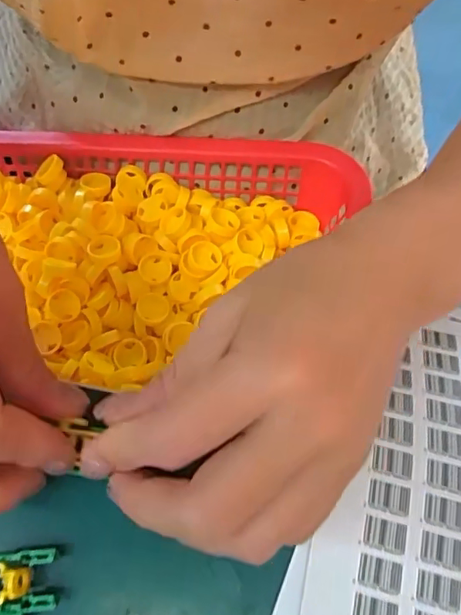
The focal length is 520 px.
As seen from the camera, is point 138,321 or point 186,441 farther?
point 138,321

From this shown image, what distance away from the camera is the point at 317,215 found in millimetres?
331

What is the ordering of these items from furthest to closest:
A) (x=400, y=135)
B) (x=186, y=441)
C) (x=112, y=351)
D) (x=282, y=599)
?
(x=400, y=135) → (x=112, y=351) → (x=282, y=599) → (x=186, y=441)

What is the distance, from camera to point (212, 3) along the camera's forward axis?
0.844ft

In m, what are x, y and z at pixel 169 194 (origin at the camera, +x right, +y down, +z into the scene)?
(-0.038, -0.070, 0.322)

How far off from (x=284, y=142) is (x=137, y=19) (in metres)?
0.108

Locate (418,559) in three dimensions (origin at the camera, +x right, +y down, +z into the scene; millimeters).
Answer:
(66, 89, 191)

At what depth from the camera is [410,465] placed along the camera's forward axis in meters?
0.204

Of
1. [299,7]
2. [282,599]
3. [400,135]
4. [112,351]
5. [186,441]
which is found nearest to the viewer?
[186,441]

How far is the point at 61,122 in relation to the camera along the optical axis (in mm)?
327

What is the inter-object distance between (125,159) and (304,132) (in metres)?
0.112

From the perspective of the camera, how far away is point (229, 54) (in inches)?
11.04

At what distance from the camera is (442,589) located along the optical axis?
7.41 inches

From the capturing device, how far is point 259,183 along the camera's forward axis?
1.094 feet

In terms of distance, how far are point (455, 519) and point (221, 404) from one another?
107mm

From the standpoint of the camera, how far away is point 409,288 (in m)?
0.188

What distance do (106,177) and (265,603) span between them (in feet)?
0.830

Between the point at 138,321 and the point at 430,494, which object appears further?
the point at 138,321

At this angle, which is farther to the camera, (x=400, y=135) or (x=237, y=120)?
(x=400, y=135)

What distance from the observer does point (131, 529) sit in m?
0.187

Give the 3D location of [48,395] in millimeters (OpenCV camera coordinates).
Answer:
(-65, 31, 179)

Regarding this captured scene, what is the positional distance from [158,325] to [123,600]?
6.07 inches
